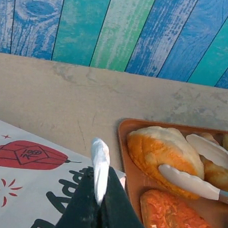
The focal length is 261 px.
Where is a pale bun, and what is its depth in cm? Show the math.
Position in the image: (159, 147)
Edge pixels: (150, 177), (186, 141)
Size in the image = sqrt((186 - 150)^2 + (177 - 141)^2) = 51 px
Actual size ≈ 8.6 cm
Depth = focal length * actual size / size in the image = 261 * 8.6 / 51 = 44.0 cm
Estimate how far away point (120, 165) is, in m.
0.44
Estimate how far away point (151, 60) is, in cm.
66.3
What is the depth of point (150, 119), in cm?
54.9
